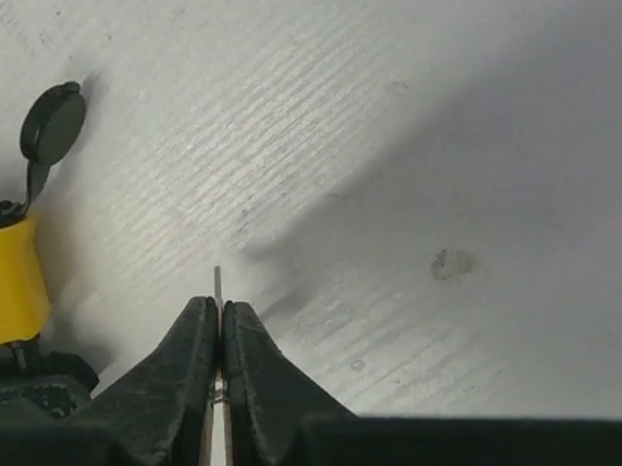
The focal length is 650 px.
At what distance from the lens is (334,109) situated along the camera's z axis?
0.562ft

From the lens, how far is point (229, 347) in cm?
11.1

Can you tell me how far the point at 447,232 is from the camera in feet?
0.57

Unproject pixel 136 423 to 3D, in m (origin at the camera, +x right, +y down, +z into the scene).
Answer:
(-0.021, 0.023, 0.076)

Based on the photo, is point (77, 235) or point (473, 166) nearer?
point (473, 166)

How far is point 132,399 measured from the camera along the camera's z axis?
0.08 m

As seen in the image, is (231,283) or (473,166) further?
(231,283)

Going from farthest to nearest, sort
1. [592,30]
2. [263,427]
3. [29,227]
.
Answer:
[29,227] > [592,30] > [263,427]

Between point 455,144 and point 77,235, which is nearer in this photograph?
point 455,144

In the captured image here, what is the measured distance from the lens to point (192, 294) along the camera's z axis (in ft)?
0.63

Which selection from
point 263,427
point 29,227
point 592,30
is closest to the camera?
point 263,427

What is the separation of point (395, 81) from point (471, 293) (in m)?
0.06

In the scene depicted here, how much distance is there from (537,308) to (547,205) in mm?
28

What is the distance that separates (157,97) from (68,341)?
0.09 m

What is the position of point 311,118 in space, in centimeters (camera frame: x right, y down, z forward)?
(0.0, -3.0, 17.3)

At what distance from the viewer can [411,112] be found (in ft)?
0.55

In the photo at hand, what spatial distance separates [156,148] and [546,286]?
11.1cm

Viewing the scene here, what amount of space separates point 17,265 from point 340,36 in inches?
4.33

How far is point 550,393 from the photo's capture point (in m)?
0.18

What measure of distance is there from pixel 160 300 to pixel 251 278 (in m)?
0.03

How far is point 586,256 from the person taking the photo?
0.561 feet

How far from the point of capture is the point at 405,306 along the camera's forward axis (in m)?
0.18

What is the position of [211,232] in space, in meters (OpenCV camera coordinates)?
(-0.029, 0.000, 0.186)
